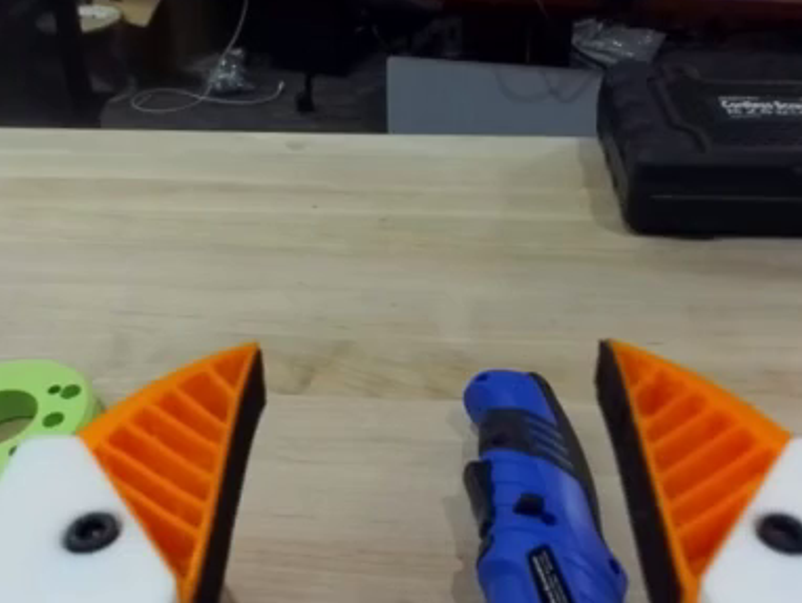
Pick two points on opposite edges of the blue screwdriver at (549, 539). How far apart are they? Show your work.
Real size ≈ 4.8 cm
Edges: (480, 550), (602, 532)
Size in pixels = sqrt((602 - 480)^2 + (550 - 532)^2) = 123 px
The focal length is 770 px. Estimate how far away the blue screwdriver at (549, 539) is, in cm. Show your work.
Depth = focal length * real size / size in pixels = 770 * 4.8 / 123 = 30.0 cm
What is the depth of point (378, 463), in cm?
37.0
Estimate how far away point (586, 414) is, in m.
0.393
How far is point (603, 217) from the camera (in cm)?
54.0
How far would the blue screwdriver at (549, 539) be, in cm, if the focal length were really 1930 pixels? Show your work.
Depth = focal length * real size / size in pixels = 1930 * 4.8 / 123 = 75.3 cm
